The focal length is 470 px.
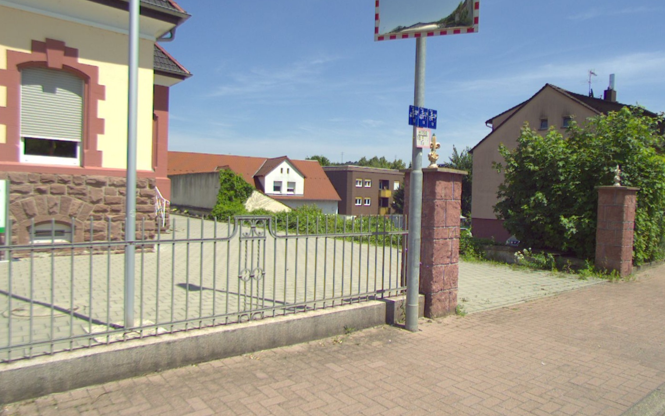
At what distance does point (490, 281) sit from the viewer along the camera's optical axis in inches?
325

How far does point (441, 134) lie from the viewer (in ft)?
16.6

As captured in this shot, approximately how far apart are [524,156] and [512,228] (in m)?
1.81

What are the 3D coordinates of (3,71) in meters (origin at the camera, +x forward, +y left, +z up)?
(9.81, 6.76, 2.71)

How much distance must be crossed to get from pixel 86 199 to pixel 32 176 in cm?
112

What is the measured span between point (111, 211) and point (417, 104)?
28.6 feet

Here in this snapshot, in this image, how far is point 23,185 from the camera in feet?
32.8

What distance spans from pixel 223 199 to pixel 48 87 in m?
17.0

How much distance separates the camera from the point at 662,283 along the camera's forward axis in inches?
333

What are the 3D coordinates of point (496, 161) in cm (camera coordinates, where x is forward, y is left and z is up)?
(1218, -430, 117)

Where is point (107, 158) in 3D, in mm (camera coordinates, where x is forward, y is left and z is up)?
(11119, 5240, 1132)

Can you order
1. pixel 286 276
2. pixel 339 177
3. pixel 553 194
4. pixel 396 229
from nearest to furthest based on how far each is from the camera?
pixel 396 229 < pixel 286 276 < pixel 553 194 < pixel 339 177

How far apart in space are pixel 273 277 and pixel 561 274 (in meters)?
5.65

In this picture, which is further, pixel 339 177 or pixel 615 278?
pixel 339 177

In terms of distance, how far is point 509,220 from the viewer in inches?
442

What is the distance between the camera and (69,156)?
433 inches

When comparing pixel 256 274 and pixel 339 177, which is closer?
pixel 256 274

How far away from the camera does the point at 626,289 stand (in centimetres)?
771

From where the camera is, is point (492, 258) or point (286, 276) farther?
point (492, 258)

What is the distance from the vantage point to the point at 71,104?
10.8m

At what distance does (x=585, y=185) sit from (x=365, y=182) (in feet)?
208

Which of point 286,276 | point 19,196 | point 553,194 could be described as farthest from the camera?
point 553,194

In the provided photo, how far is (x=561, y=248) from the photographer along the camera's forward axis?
1058 cm
